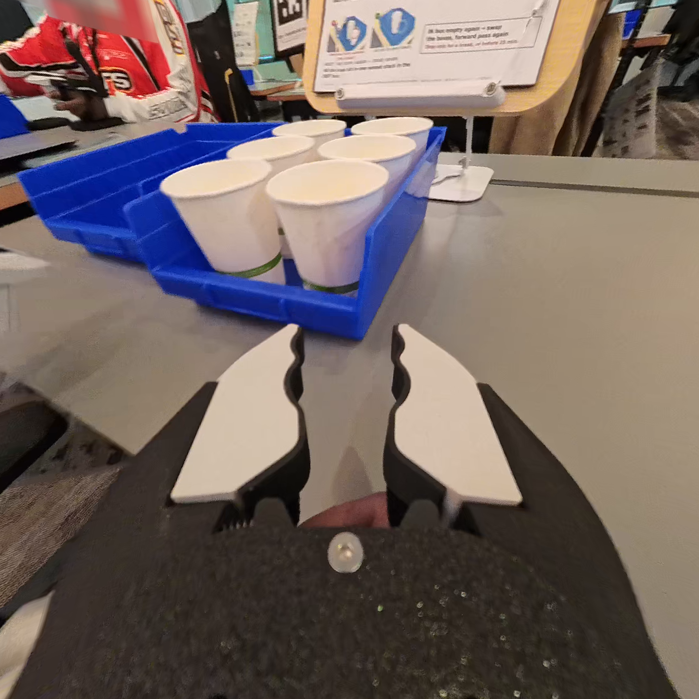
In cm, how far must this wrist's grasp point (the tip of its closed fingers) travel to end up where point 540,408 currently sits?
14.8

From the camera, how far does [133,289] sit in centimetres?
34.3

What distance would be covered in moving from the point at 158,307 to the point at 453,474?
34.4 centimetres

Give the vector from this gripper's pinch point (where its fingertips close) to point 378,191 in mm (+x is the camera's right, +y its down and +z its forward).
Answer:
(20, -98, 56)

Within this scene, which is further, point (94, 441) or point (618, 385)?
point (94, 441)

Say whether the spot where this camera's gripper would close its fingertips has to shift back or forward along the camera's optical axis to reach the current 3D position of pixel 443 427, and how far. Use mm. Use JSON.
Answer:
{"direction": "back", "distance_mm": 66}

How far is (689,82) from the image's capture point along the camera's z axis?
392.3 cm

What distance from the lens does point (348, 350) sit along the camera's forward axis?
9.74 inches

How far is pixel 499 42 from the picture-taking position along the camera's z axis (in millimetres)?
329

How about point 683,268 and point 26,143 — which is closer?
point 683,268

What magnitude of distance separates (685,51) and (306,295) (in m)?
6.568

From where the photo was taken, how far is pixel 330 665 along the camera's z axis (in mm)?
38

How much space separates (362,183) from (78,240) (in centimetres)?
38.6

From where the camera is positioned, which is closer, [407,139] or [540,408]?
[540,408]

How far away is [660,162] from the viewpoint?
492mm

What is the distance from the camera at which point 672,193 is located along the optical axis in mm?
410

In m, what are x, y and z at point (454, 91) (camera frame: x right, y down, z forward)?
(0.123, -0.302, 0.343)

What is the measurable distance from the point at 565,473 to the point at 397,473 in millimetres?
38

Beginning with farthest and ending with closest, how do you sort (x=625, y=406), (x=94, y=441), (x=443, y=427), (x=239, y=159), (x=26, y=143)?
(x=26, y=143)
(x=94, y=441)
(x=239, y=159)
(x=625, y=406)
(x=443, y=427)

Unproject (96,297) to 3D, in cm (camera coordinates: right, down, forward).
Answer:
(-29.0, -5.9, 33.6)

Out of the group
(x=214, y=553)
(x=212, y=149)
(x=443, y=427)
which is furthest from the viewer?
(x=212, y=149)

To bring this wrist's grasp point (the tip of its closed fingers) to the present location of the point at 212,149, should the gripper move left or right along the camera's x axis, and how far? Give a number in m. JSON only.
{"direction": "left", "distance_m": 0.243}

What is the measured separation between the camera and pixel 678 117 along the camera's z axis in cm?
340.5

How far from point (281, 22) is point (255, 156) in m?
1.327

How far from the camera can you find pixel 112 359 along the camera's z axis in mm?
262

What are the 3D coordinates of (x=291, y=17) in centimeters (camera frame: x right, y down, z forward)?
(-21.2, -120.8, 106.6)

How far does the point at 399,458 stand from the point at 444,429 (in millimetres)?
16
